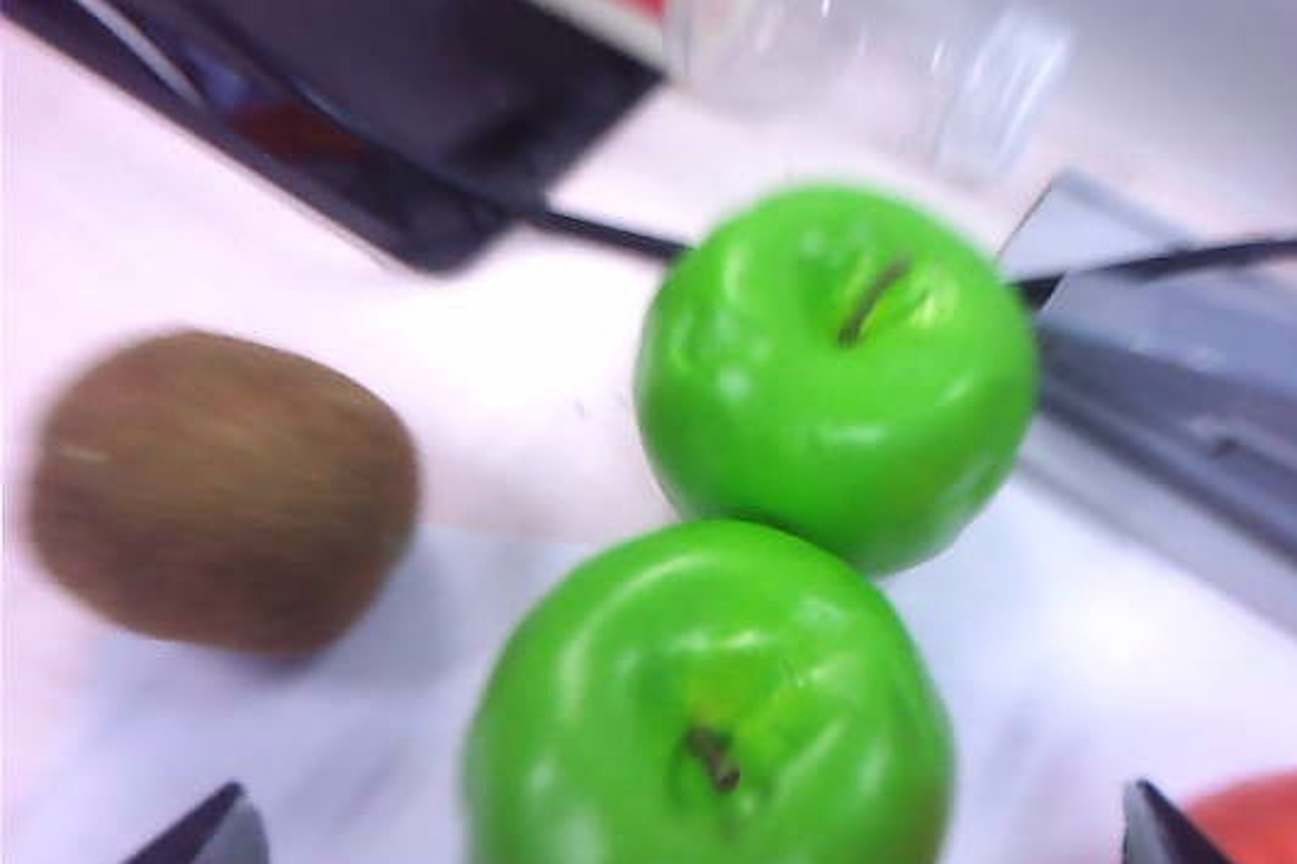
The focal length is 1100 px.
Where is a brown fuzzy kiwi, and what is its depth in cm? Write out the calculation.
Pixel: (225, 487)
Edge pixels: (195, 641), (255, 343)
Size in the image = sqrt((255 - 195)^2 + (641 - 343)^2) = 304 px
Actual size ≈ 5.7 cm
Distance from the camera = focal length * actual size / size in the image = 1100 * 5.7 / 304 = 20.6 cm
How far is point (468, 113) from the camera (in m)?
0.300
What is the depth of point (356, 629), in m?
0.235
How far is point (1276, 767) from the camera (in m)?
0.234
